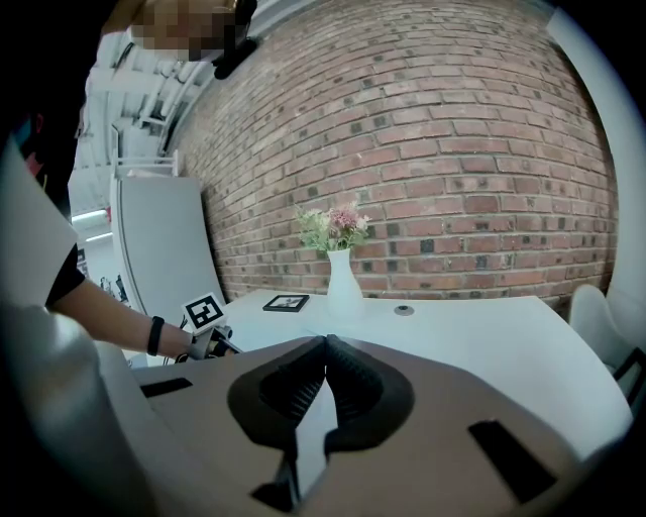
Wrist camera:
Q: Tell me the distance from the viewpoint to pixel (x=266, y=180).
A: 62.7 cm
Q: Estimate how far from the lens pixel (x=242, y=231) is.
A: 78.9 cm
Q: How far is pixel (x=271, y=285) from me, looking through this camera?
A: 79.0 cm
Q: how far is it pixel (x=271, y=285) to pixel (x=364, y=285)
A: 50.2 cm
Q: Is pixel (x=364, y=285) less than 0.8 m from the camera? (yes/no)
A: Yes
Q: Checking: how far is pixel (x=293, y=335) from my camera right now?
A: 39.5 cm
